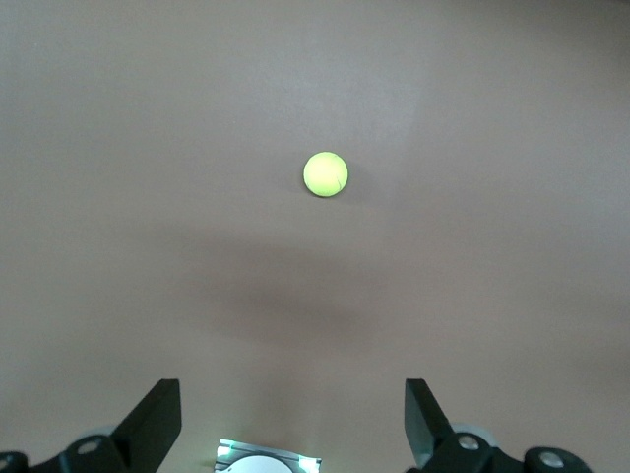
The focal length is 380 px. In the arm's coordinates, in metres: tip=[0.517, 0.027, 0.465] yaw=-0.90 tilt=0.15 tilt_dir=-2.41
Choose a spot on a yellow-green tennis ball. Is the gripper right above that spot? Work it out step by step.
Yellow-green tennis ball: pixel (326, 175)
Spot straight below the gripper: (308, 210)
Gap right in the picture ≈ 0.028 m
Gap up in the picture ≈ 0.059 m
Picture right, in the arm's axes = (cos(yaw), sin(yaw)) = (cos(-0.90), sin(-0.90)) = (0.622, -0.783)
Picture up, in the arm's axes = (-sin(yaw), cos(yaw)) = (0.783, 0.622)
Move = gap right · picture right + gap up · picture up = 0.028 · (0.622, -0.783) + 0.059 · (0.783, 0.622) = (0.064, 0.015) m
Target = tip + move = (0.517, 0.027) + (0.064, 0.015) = (0.581, 0.042) m
Distance to move = √(0.064² + 0.015²) = 0.066 m
Lined up (within 0.02 m)? 0.066 ≥ 0.02, so no
